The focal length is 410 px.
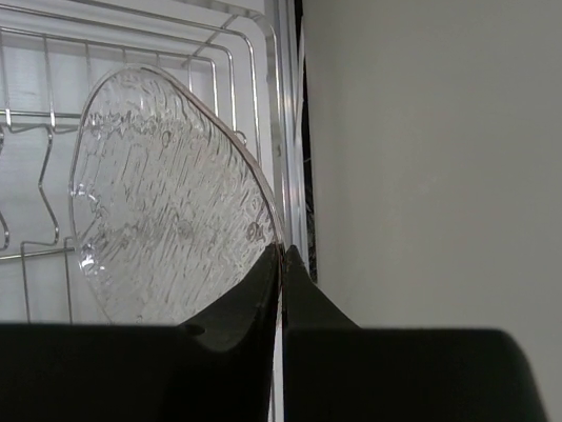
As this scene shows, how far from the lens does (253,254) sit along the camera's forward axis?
167 mm

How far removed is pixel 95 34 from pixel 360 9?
0.986 ft

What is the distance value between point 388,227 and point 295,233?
13.1 cm

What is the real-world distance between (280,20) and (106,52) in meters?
0.241

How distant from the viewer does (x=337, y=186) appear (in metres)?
0.558

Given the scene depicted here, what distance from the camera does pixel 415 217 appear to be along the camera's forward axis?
45.7 cm

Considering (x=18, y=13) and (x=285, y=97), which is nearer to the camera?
(x=18, y=13)

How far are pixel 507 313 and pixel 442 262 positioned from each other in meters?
0.080

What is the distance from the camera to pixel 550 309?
0.352m

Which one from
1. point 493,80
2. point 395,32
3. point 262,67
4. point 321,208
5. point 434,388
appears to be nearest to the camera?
point 434,388

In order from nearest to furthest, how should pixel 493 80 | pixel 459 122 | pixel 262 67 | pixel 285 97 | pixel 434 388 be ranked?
pixel 434 388
pixel 493 80
pixel 459 122
pixel 262 67
pixel 285 97

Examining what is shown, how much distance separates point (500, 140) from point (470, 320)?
7.22 inches

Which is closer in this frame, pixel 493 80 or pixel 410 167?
pixel 493 80

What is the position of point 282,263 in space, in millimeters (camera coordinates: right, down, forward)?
(1, 16, 124)

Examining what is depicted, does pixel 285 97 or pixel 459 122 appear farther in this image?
pixel 285 97

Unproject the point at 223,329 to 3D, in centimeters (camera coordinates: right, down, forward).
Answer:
(-1.0, 2.1, 7.5)

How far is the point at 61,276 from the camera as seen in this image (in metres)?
0.363

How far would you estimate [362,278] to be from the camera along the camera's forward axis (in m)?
0.532

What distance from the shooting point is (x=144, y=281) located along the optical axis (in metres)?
0.204

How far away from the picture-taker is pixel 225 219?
0.573 feet

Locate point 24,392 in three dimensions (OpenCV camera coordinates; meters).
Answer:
(-0.019, 0.014, 0.031)

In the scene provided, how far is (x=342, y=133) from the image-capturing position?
53.8 centimetres

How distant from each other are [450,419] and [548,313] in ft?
1.322
